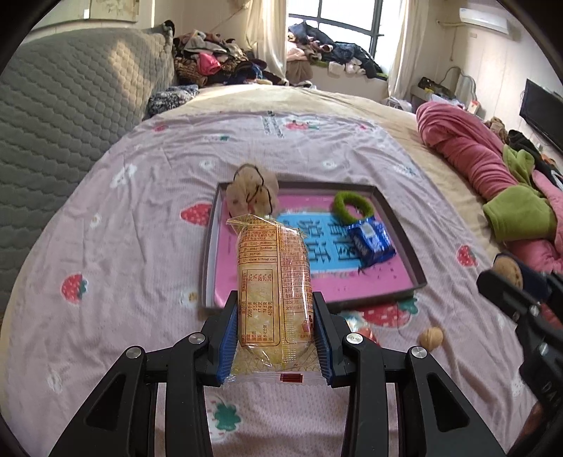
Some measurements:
Operator: Measure the long yellow snack packet at (273,281) to the beige pouch at (252,192), straight line.
Robot: About 0.244 m
Operator: Depth to the long yellow snack packet at (273,281), please.
Robot: About 0.109 m
Operator: What's the camera depth reading for the beige pouch at (252,192)?
Robot: About 0.329 m
Operator: Has the blue packet at (371,244) got more than 0.2 m of space between it and the camera? Reply YES or NO.
Robot: YES
Operator: depth of point (349,374)
Robot: About 0.065 m
Operator: Let me know the depth of point (244,183).
Robot: About 0.328 m
